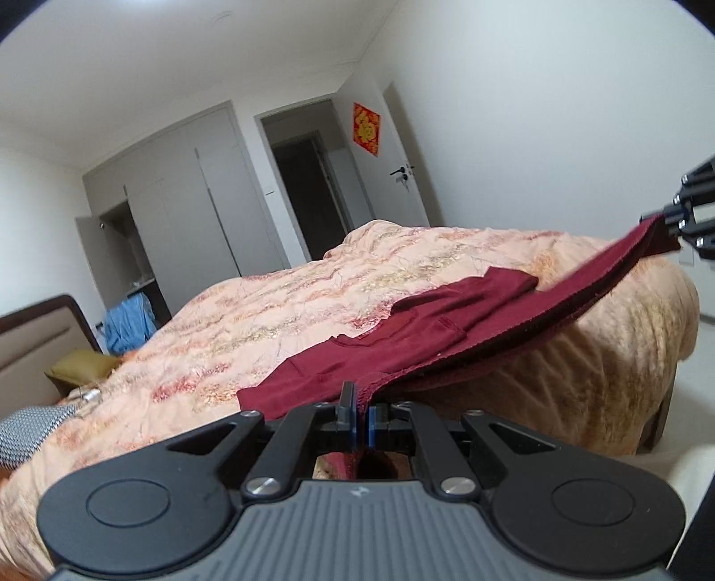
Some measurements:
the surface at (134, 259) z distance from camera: 3.09m
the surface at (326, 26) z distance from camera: 2.15m
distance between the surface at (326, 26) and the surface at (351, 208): 2.53m
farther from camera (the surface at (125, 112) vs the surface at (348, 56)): the surface at (348, 56)
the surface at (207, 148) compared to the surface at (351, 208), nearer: the surface at (207, 148)
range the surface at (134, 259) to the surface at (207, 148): 1.52m
